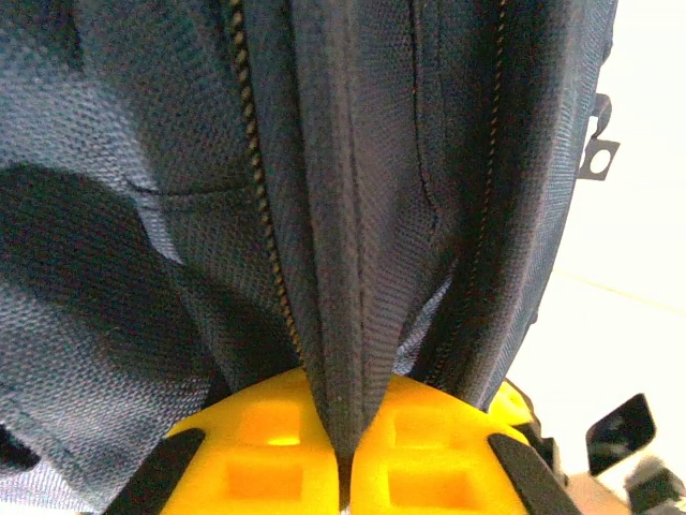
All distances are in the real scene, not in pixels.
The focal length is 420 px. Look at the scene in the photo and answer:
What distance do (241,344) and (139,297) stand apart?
0.019 metres

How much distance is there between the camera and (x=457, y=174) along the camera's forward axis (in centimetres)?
7.4

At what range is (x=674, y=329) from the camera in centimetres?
76.2

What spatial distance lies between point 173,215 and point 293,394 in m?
0.037

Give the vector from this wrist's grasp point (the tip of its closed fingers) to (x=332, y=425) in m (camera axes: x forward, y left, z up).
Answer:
(-0.030, 0.002, 0.003)

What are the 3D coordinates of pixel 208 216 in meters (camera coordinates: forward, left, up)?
(0.061, 0.019, 0.006)

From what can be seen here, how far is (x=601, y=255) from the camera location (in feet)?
2.524

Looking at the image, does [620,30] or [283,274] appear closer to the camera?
[283,274]

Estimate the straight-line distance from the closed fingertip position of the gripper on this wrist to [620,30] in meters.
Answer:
0.542

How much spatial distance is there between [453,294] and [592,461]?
0.197 m

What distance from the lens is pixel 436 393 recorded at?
0.076 metres

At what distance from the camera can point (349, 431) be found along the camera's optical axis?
0.062 m

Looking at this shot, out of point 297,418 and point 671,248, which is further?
point 671,248

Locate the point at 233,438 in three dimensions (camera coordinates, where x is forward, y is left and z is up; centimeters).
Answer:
(6.2, 1.6, -2.7)

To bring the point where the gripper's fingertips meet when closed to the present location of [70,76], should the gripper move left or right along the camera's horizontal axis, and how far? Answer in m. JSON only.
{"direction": "left", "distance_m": 0.035}

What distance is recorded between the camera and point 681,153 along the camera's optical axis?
52.2 centimetres

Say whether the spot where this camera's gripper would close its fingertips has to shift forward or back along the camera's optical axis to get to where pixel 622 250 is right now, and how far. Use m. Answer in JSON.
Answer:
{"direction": "forward", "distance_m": 0.629}

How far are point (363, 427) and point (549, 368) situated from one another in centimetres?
86.1

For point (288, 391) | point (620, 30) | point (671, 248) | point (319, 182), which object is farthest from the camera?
point (671, 248)

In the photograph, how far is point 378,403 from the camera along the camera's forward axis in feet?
0.219

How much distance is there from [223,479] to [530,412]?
0.244m

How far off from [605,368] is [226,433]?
889mm

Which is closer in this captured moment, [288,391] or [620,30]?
[288,391]

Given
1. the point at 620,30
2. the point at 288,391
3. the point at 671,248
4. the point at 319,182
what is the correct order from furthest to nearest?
the point at 671,248, the point at 620,30, the point at 288,391, the point at 319,182

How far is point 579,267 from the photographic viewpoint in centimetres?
83.8

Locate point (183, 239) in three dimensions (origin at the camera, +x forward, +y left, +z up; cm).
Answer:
(6.3, 2.4, 0.2)

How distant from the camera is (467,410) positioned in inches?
2.72
